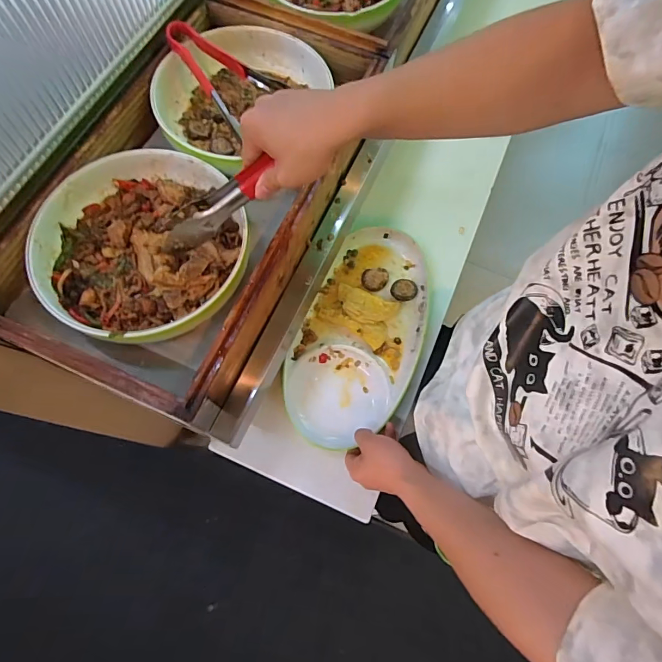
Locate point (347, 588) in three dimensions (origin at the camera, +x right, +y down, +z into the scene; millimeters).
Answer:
(53, 828, 1327)

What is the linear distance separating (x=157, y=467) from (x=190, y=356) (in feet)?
3.216

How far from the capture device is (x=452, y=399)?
1.545 feet

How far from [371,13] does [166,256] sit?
47.8cm

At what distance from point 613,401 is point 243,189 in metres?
0.369

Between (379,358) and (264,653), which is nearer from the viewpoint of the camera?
(379,358)

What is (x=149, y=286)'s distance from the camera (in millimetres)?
493

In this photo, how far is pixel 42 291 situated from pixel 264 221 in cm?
28.0

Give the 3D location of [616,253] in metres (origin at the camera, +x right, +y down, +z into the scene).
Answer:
(0.179, -0.048, 0.259)

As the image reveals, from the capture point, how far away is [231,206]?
44.7 centimetres

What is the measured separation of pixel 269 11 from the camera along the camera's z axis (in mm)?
603

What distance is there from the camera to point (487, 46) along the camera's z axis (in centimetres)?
30.9

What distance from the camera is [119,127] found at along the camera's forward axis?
53.7cm

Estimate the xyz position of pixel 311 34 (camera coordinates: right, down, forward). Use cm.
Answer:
(-2.8, -42.6, 59.2)

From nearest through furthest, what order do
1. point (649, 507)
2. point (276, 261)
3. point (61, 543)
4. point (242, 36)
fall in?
point (649, 507)
point (276, 261)
point (242, 36)
point (61, 543)

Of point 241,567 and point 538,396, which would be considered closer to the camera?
point 538,396

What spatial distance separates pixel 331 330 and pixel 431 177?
0.359m

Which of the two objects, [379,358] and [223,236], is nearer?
[223,236]

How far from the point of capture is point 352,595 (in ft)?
4.330

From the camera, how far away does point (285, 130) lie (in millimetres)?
356

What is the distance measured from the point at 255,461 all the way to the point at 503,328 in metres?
0.395

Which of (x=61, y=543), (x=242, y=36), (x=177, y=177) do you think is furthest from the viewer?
(x=61, y=543)

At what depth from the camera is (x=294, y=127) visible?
35.1 cm
